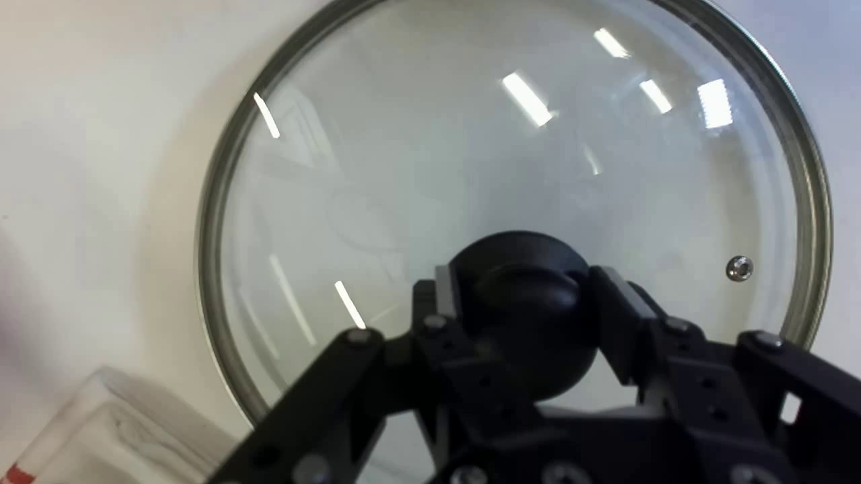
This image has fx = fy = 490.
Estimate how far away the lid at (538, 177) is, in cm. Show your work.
Physical size ≈ 24.2 cm
Opposite edges: (200, 224), (812, 140)
Size in pixels = √((812 − 200)² + (224 − 140)²) = 618 px
Distance = focal length × physical size ÷ size in pixels = 490 × 24.2 ÷ 618 = 19.2 cm
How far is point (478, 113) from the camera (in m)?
0.192
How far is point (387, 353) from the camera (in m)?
0.121
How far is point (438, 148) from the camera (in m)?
0.195
